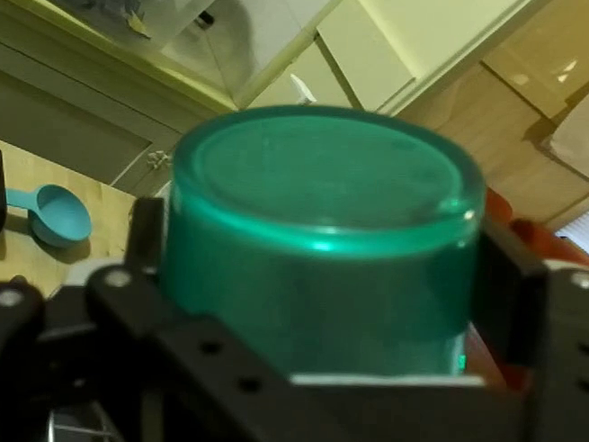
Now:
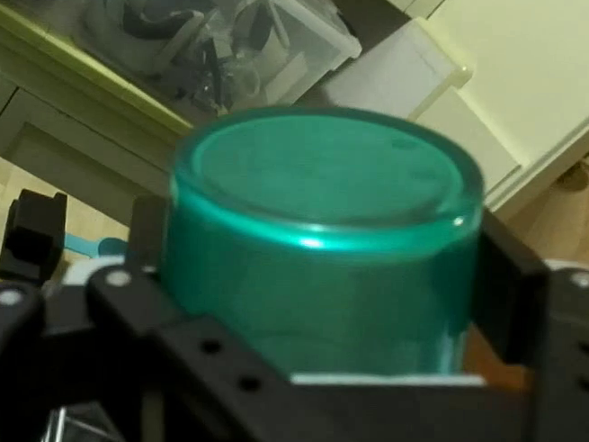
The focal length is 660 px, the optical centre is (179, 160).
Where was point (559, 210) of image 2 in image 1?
[436, 98]
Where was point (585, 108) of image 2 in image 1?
[473, 26]
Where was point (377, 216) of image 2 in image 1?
moved
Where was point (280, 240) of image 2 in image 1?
moved
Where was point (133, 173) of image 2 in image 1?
[43, 83]
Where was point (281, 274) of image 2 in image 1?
moved
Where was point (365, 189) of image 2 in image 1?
moved
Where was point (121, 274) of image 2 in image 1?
on the gripper
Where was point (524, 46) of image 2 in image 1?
out of view
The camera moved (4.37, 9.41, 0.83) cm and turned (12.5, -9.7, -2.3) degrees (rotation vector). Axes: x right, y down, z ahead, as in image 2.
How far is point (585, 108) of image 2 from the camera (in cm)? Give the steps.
Match in image 1: (473, 26)
Lens distortion: small
With the camera's turn undone = (473, 26) rotated by (-12.5, 9.7, 2.3) degrees = (615, 181)
Disparity in y = 181 - 108 = 73 px
Pixels from centre = 181 - 160 = 21 px
Depth = (focal length * move down - pixels from centre * move ahead) / disparity = (660 * 9.41 - 21 * 0.83) / 73 = (6210.6 - 17.43) / 73 = 6193.17 / 73 = 84.8 cm
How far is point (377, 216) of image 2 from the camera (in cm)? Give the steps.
Match in image 1: it moved, so can't triangulate
Depth ~ 12.4 cm
